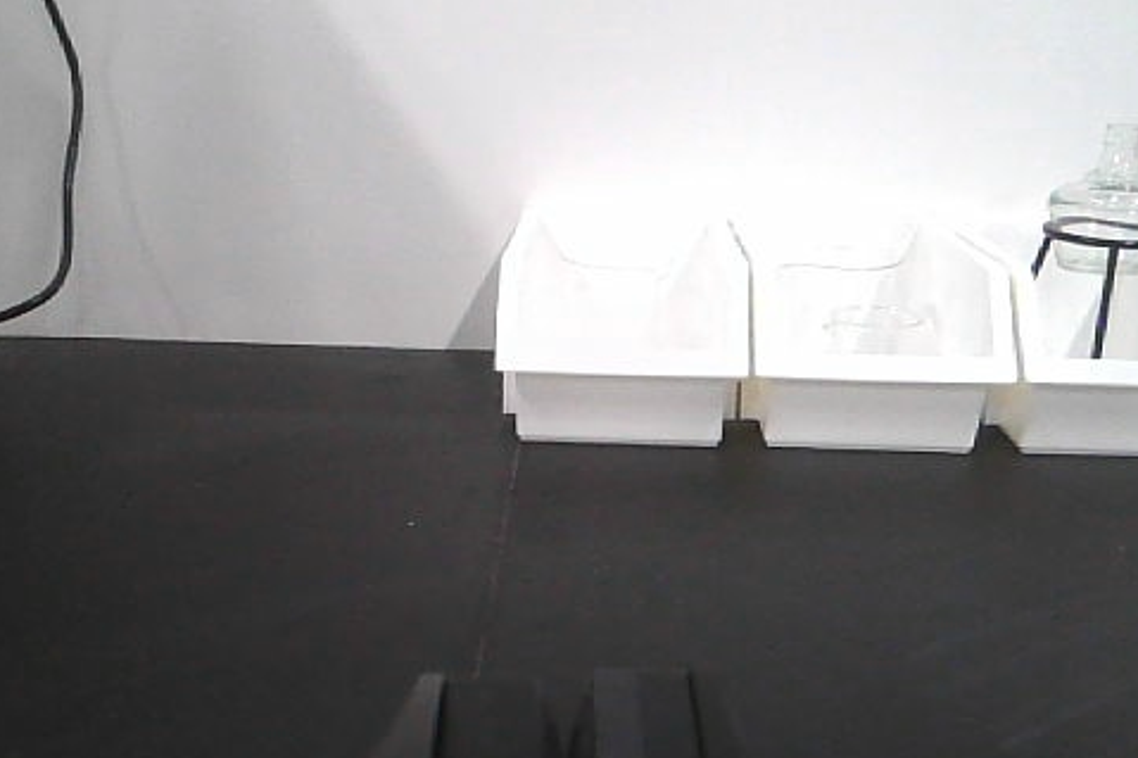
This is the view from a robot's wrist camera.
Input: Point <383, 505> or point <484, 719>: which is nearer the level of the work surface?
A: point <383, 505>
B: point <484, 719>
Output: A
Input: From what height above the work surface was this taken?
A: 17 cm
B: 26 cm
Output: B
